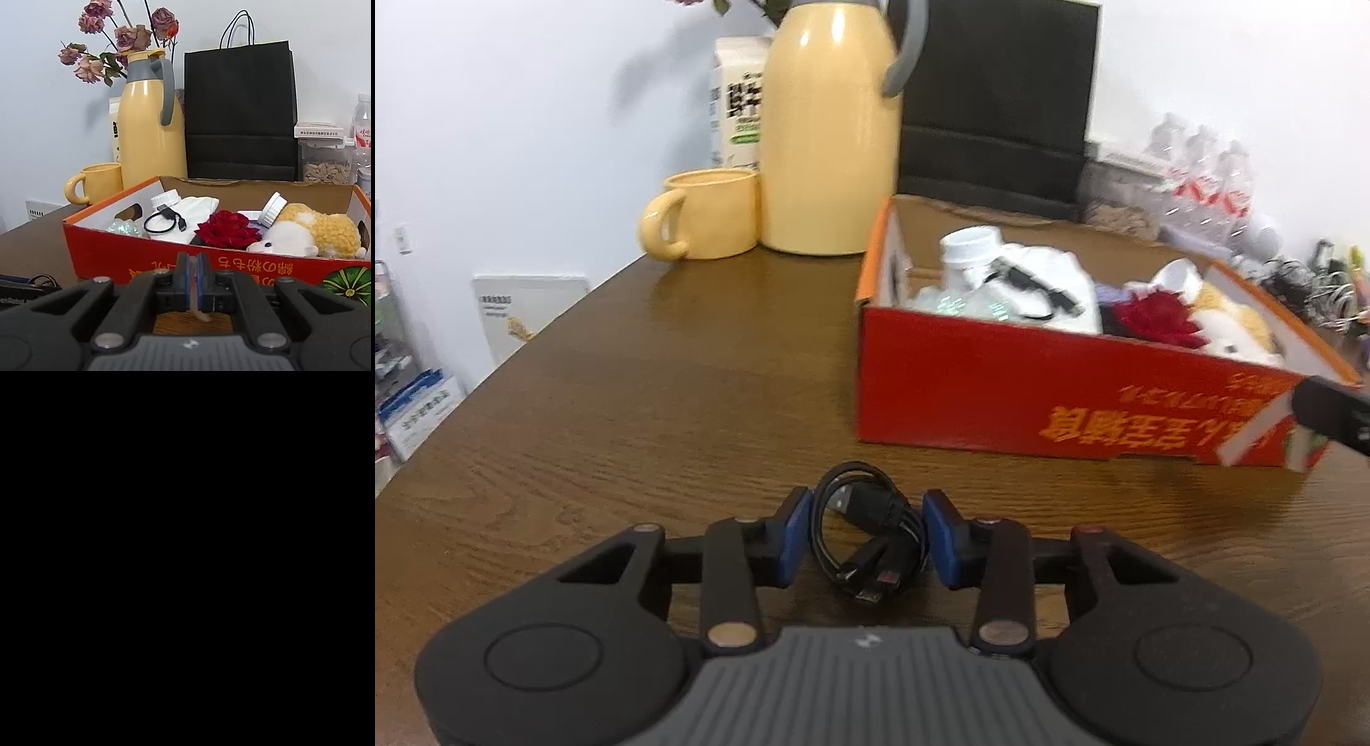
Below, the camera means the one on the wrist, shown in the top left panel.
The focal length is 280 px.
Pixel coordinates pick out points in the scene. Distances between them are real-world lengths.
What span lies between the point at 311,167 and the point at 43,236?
20.61 inches

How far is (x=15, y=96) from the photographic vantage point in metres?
1.118

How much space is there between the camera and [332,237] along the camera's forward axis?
0.248 m

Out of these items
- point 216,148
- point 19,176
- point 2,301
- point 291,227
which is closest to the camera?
point 2,301

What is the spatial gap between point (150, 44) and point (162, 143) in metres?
0.252

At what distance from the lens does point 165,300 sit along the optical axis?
89 millimetres

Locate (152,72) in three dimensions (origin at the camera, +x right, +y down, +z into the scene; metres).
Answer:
(-0.067, -0.225, 0.515)

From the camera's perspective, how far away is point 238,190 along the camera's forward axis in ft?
1.415

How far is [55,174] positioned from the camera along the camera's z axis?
1.085 m

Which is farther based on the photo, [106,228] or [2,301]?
[106,228]

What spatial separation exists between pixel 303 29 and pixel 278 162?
34.6 centimetres

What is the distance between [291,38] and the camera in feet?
1.881

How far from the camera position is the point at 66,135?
99.8 centimetres

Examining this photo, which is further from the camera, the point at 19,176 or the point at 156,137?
the point at 19,176

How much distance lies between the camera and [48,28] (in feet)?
3.038

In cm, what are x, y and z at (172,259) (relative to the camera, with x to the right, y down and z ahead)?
(-1.1, 6.3, 23.0)

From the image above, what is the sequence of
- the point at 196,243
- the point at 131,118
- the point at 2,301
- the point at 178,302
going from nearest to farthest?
the point at 178,302 → the point at 2,301 → the point at 196,243 → the point at 131,118

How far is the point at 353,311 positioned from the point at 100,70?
2.247 ft

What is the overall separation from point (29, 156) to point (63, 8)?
0.686m

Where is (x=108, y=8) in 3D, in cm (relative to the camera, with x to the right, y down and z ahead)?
(-17.7, -40.5, 52.0)

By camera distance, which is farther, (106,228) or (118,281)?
(106,228)

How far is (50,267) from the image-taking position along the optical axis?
32.7 cm
